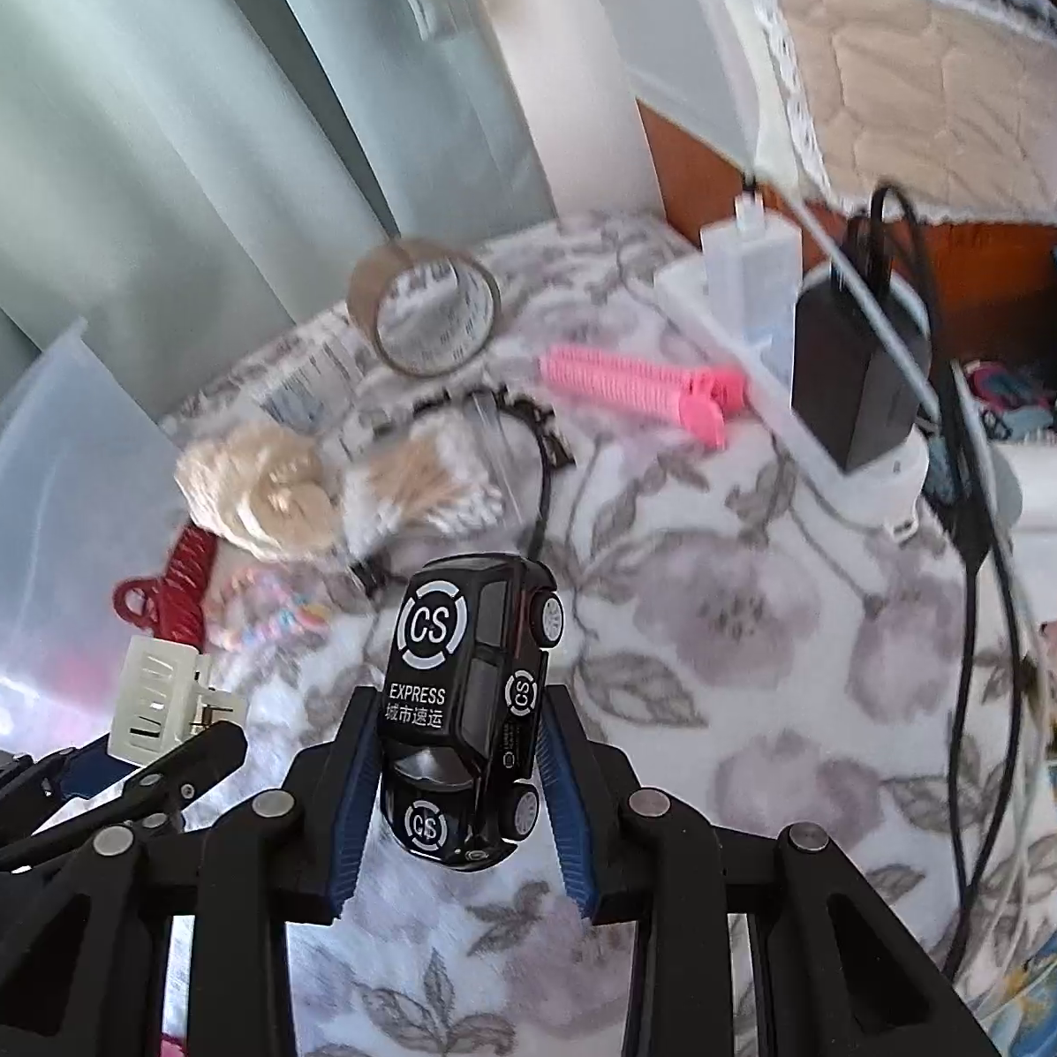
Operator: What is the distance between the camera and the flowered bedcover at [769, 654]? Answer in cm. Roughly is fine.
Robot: Maybe 17 cm.
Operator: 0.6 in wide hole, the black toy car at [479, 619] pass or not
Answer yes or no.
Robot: No.
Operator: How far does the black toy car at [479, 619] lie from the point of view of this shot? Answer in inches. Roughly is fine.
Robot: Close to 4 in.
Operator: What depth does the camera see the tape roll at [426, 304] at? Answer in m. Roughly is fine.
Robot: Depth: 0.40 m.
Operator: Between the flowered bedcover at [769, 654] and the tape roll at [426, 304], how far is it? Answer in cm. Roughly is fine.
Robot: 36 cm or so.
